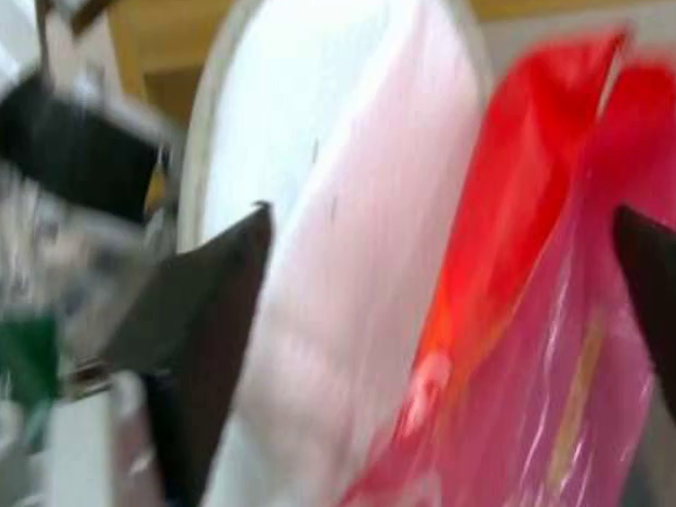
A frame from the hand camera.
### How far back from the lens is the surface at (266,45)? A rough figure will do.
16cm.

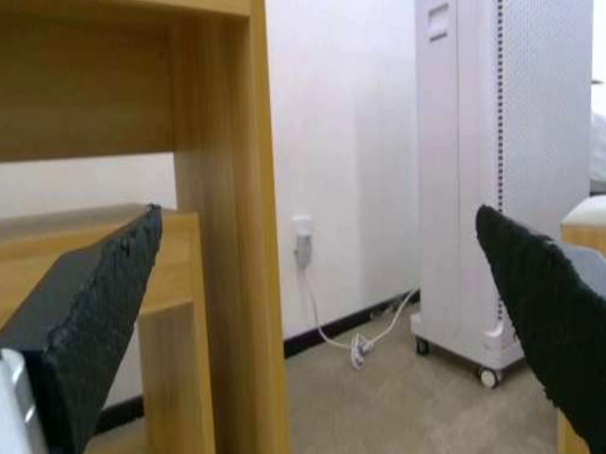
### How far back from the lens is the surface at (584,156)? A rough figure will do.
137cm.

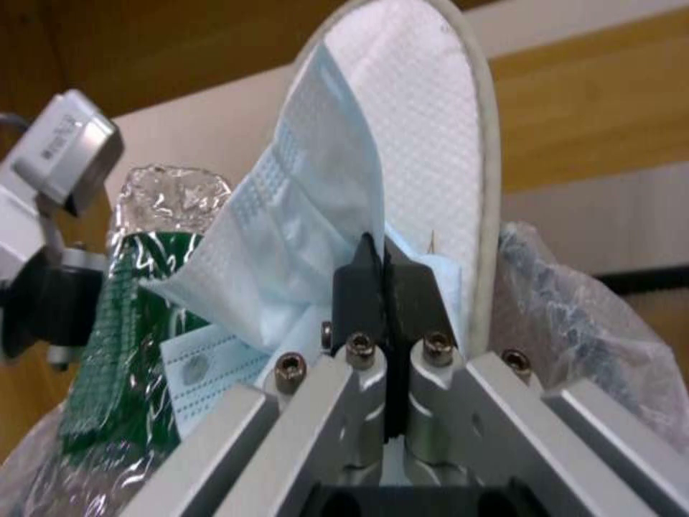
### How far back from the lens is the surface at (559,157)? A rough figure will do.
30cm.

